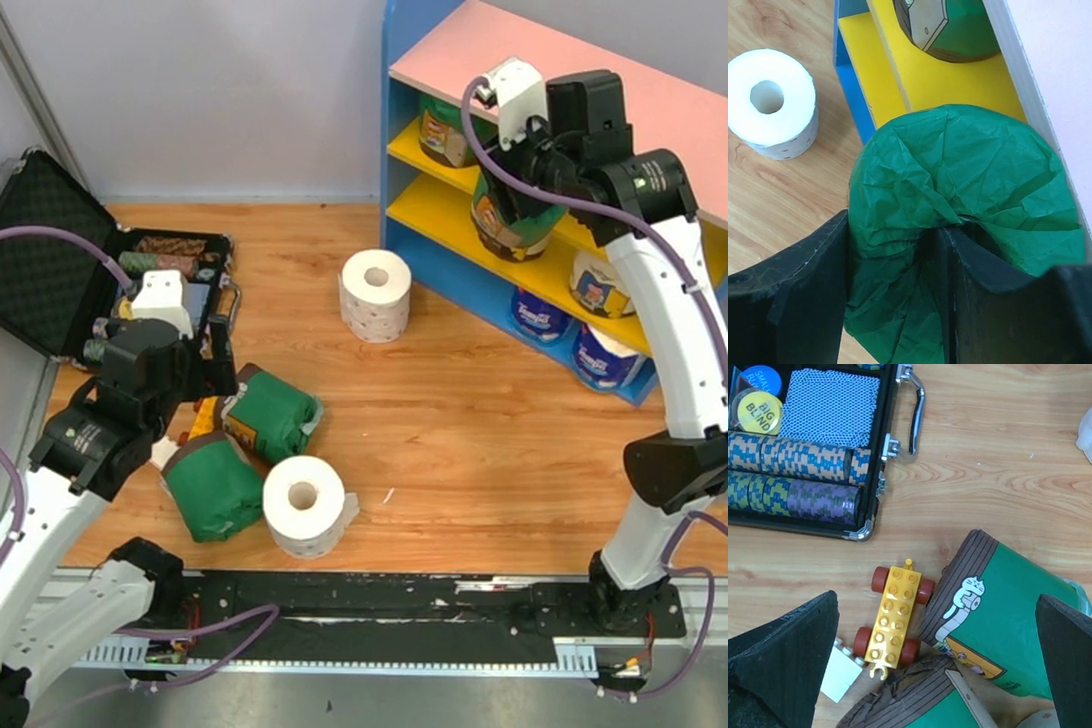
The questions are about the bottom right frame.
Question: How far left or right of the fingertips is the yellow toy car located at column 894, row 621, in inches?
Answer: 1.7 in left, roughly.

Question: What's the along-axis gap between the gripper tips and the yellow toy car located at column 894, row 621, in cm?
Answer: 8.6 cm along the approach axis.

